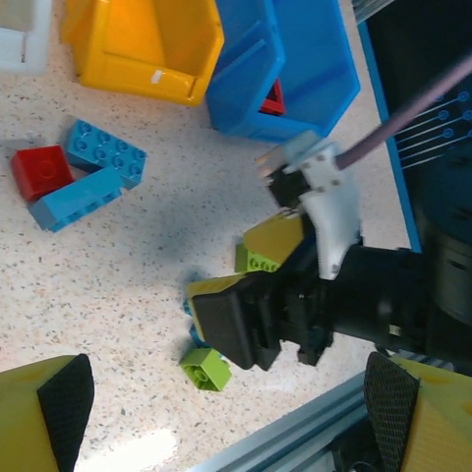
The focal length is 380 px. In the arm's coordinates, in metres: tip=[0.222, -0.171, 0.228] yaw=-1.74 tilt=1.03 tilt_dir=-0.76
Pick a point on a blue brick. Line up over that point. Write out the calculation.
Blue brick: at (93, 149)
Going straight down, the gripper lands at: (3, 364)
Error right in the picture ≈ 0.032 m
Error up in the picture ≈ 0.161 m
Picture right, in the arm's axes = (cos(yaw), sin(yaw)) = (cos(-1.74), sin(-1.74)) = (-0.168, -0.986)
Picture up, in the arm's axes = (-sin(yaw), cos(yaw)) = (0.986, -0.168)
Move = error right * picture right + error up * picture up = 0.032 * (-0.168, -0.986) + 0.161 * (0.986, -0.168) = (0.153, -0.059) m
New position = tip + move = (0.222, -0.171) + (0.153, -0.059) = (0.375, -0.230) m
Distance to move = sqrt(0.153^2 + (-0.059)^2) = 0.164 m
Lined up before the move (within 0.02 m)? 0.164 >= 0.02, so no
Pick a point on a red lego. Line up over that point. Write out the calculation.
Red lego: at (41, 171)
Going straight down, the gripper lands at: (3, 364)
Error right in the picture ≈ -0.003 m
Error up in the picture ≈ 0.129 m
Picture right, in the arm's axes = (cos(yaw), sin(yaw)) = (cos(-1.74), sin(-1.74)) = (-0.168, -0.986)
Picture up, in the arm's axes = (-sin(yaw), cos(yaw)) = (0.986, -0.168)
Move = error right * picture right + error up * picture up = -0.003 * (-0.168, -0.986) + 0.129 * (0.986, -0.168) = (0.128, -0.019) m
New position = tip + move = (0.222, -0.171) + (0.128, -0.019) = (0.350, -0.190) m
Distance to move = sqrt(0.128^2 + (-0.019)^2) = 0.129 m
Lined up before the move (within 0.02 m)? 0.129 >= 0.02, so no
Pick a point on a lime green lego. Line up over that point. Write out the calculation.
Lime green lego: at (203, 366)
Going straight down, the gripper lands at: (3, 364)
Error right in the picture ≈ 0.140 m
Error up in the picture ≈ 0.000 m
Picture right, in the arm's axes = (cos(yaw), sin(yaw)) = (cos(-1.74), sin(-1.74)) = (-0.168, -0.986)
Picture up, in the arm's axes = (-sin(yaw), cos(yaw)) = (0.986, -0.168)
Move = error right * picture right + error up * picture up = 0.140 * (-0.168, -0.986) + 0.000 * (0.986, -0.168) = (-0.024, -0.138) m
New position = tip + move = (0.222, -0.171) + (-0.024, -0.138) = (0.198, -0.309) m
Distance to move = sqrt((-0.024)^2 + (-0.138)^2) = 0.140 m
Lined up before the move (within 0.02 m)? 0.140 >= 0.02, so no
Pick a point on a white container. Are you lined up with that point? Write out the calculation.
White container: at (6, 36)
Going straight down, the gripper lands at: (3, 364)
Error right in the picture ≈ -0.044 m
Error up in the picture ≈ 0.204 m
Picture right, in the arm's axes = (cos(yaw), sin(yaw)) = (cos(-1.74), sin(-1.74)) = (-0.168, -0.986)
Picture up, in the arm's axes = (-sin(yaw), cos(yaw)) = (0.986, -0.168)
Move = error right * picture right + error up * picture up = -0.044 * (-0.168, -0.986) + 0.204 * (0.986, -0.168) = (0.209, 0.009) m
New position = tip + move = (0.222, -0.171) + (0.209, 0.009) = (0.431, -0.162) m
Distance to move = sqrt(0.209^2 + 0.009^2) = 0.209 m
Lined up (within 0.02 m)? 0.209 >= 0.02, so no
